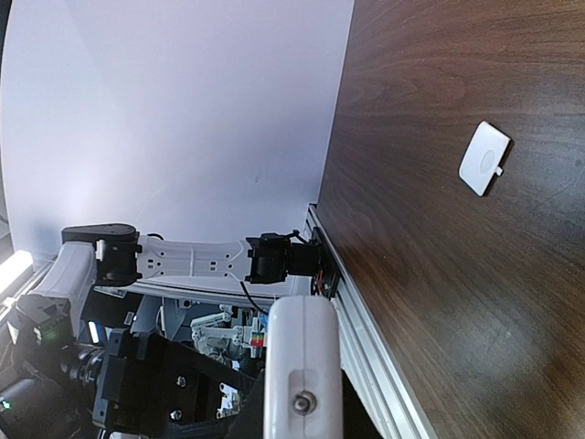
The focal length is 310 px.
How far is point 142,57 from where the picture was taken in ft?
1.948

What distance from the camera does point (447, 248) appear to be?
239mm

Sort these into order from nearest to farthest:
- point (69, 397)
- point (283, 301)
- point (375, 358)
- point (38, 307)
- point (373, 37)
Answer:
point (283, 301)
point (69, 397)
point (38, 307)
point (375, 358)
point (373, 37)

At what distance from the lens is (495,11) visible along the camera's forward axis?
17.5 centimetres

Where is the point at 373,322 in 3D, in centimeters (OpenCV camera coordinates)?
(9.3, 12.7, 35.6)

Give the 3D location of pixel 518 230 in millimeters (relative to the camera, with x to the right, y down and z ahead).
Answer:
(143, 9, 164)

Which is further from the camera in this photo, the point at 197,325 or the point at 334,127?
the point at 197,325

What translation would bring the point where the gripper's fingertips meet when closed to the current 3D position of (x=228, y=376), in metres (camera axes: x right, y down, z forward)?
(-0.040, 0.036, 0.067)

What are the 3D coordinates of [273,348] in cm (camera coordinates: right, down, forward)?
(-0.5, 2.9, 6.5)

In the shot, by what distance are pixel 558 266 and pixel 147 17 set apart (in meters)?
0.820

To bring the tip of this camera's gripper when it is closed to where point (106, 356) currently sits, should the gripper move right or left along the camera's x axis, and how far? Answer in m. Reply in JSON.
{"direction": "left", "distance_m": 0.115}

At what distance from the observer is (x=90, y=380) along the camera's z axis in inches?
6.48

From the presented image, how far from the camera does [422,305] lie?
26.3cm

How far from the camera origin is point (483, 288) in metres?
0.190

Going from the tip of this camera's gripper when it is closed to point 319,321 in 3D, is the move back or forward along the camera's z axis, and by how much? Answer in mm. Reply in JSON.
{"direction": "back", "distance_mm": 23}

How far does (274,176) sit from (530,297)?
2.075 feet

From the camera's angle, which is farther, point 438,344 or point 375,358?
point 375,358

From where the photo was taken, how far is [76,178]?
26.38 inches

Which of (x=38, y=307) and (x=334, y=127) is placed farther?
(x=334, y=127)

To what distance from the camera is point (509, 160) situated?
0.577ft

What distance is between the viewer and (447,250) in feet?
0.783

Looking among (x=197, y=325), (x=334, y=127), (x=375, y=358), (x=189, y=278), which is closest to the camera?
(x=375, y=358)

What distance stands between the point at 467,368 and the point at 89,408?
281 mm

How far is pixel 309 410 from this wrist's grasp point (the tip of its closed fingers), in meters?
0.039

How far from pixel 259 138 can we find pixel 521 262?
0.619 metres

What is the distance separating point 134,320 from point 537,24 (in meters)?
1.059

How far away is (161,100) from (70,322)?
0.562 meters
